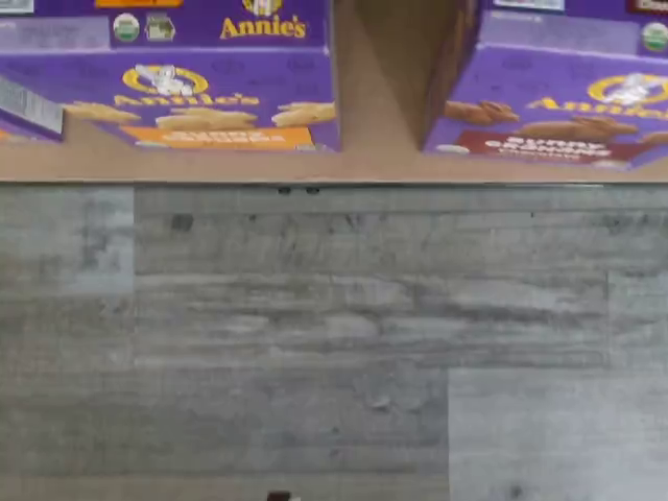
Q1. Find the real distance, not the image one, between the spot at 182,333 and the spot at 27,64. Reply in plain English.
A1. The real-world distance between the spot at 182,333 and the spot at 27,64 is approximately 28.6 cm.

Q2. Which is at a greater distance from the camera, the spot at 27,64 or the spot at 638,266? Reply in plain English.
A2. Between the spot at 27,64 and the spot at 638,266, the object deeper in the scene is the spot at 638,266.

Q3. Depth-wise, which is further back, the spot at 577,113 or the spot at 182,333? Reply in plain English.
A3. Comparing the spot at 577,113 with the spot at 182,333, the object at greater depth is the spot at 182,333.

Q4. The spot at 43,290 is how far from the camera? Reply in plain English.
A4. The scene depth at the spot at 43,290 is 50.2 cm.

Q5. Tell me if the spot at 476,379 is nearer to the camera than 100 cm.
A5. yes

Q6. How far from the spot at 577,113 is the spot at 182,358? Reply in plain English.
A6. The vector from the spot at 182,358 to the spot at 577,113 has a length of 34.4 cm.

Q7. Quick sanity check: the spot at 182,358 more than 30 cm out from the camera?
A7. yes

